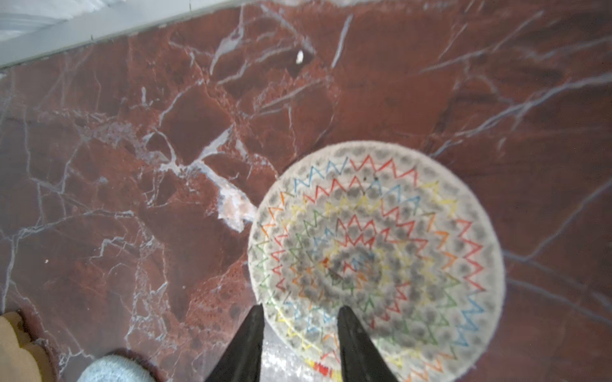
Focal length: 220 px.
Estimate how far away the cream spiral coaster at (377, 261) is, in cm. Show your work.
Real size ≈ 10.6 cm
Opposite edges: (248, 261), (503, 261)
Size in the image = 503 - 248 = 255 px
Distance from the camera = focal length · real size / size in the image = 220 · 10.6 / 255 = 9.1 cm
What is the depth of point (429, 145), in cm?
9.1
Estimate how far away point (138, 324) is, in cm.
14.9
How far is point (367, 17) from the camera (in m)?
0.10
